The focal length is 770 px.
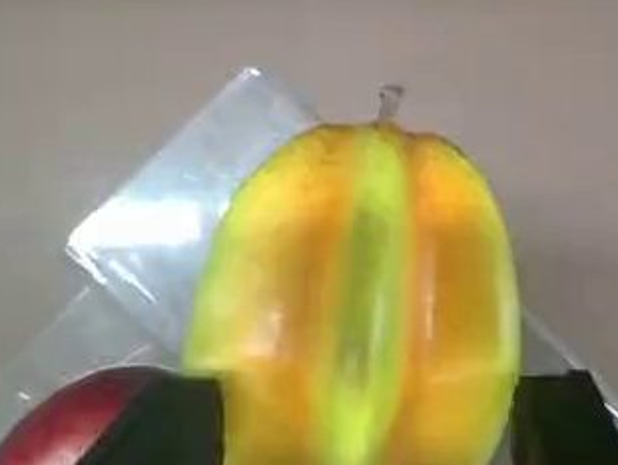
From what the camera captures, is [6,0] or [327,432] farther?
[6,0]

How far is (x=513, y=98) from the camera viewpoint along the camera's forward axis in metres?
0.361

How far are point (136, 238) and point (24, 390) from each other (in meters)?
0.174

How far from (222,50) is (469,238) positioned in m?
0.246

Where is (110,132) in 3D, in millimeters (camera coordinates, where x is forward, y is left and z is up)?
(377, 92, 48)

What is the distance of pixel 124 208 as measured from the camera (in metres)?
0.234

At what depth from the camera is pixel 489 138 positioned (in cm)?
36.2

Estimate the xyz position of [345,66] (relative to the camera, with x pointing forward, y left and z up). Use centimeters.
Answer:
(36.8, -1.8, 8.0)

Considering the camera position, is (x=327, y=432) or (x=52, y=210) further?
(x=52, y=210)

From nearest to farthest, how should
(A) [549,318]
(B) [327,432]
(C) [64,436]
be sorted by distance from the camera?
(B) [327,432] < (C) [64,436] < (A) [549,318]

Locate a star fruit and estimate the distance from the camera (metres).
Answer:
(355,344), 0.144 metres

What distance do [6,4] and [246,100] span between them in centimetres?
20.8

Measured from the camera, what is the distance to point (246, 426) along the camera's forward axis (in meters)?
0.156

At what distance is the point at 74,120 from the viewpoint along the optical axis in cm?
37.8

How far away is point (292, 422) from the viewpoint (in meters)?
0.151

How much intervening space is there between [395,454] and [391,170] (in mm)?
55

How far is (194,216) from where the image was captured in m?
0.229

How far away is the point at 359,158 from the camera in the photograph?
0.529 ft
